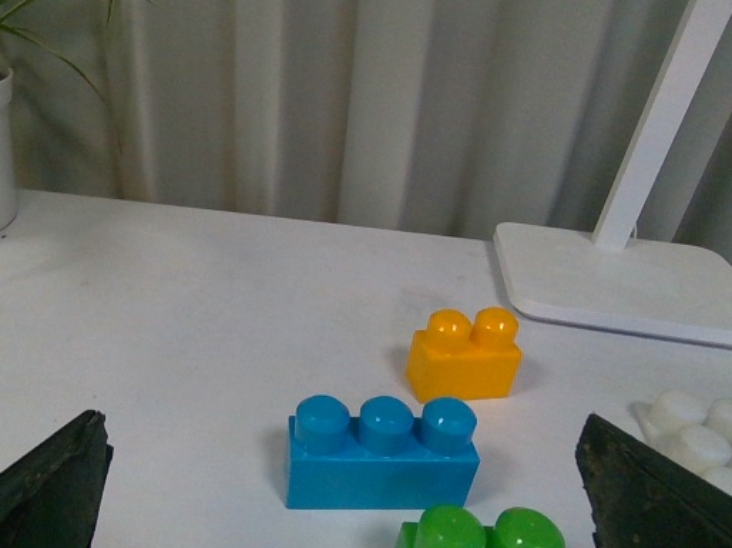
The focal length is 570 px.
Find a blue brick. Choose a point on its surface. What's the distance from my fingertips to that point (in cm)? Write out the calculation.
Where the fingertips would meet: at (342, 430), depth ≈ 10.2 cm
Blue brick: at (385, 457), depth ≈ 28.1 cm
Forward = object depth − fingertip depth = 28.1 − 10.2 = 17.9 cm
Right of the fingertips ≈ 4.0 cm
Down from the fingertips ≈ 4.6 cm
Total distance = √(forward² + right² + down²) = √(17.9² + 4.0² + 4.6²) = 18.9 cm
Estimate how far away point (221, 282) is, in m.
0.49
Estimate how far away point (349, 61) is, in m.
0.61
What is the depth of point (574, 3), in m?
0.52
